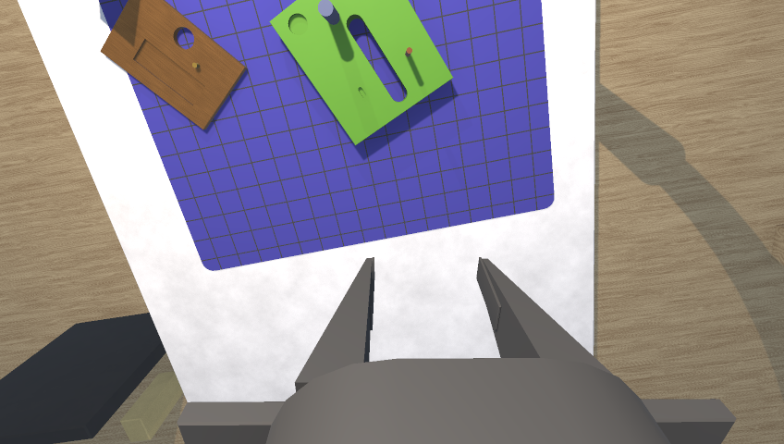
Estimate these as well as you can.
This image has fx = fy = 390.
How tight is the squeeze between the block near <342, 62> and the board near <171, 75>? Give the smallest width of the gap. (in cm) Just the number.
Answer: 6.5
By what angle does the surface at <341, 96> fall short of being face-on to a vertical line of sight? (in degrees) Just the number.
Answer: 0
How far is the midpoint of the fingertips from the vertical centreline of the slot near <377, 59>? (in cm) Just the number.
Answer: 10.9
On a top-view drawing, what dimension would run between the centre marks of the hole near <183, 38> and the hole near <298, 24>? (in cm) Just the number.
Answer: 15.4
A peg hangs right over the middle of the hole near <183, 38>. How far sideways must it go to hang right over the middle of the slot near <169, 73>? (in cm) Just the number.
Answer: 5.0
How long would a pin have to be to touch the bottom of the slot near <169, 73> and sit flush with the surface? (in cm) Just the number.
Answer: 0.4
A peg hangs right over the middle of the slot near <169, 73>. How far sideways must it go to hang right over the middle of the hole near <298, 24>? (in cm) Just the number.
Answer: 18.8
